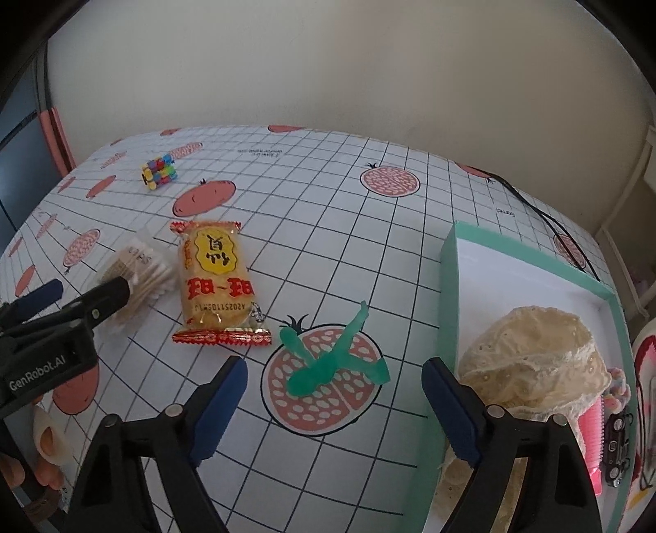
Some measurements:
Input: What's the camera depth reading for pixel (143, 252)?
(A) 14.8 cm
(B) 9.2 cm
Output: A
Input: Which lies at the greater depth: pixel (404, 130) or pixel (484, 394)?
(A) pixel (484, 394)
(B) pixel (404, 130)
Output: B
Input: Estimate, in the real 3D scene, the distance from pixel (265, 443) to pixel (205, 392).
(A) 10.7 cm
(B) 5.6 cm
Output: B
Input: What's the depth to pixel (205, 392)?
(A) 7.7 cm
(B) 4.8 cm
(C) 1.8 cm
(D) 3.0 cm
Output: A
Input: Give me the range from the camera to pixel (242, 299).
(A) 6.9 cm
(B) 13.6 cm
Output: B
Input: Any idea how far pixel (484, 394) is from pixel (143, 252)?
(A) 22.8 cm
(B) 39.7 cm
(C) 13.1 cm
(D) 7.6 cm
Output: A
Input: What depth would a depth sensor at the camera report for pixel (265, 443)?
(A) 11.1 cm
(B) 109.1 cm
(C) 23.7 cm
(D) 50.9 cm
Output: A
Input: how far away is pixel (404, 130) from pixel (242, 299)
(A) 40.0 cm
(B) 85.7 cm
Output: A
